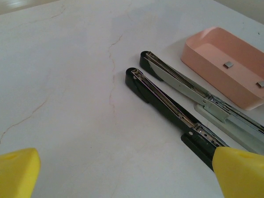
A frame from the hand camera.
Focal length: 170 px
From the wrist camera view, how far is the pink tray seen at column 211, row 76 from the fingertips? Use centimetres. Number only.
29.2

